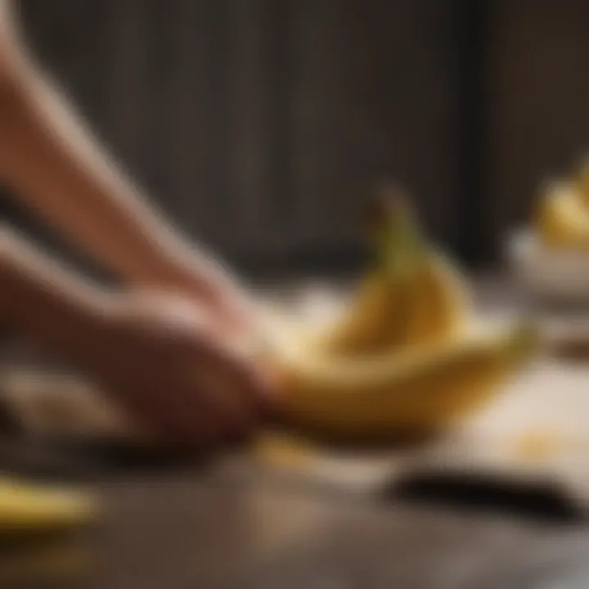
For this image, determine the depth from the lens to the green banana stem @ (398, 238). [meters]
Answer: It's about 1.4 meters away.
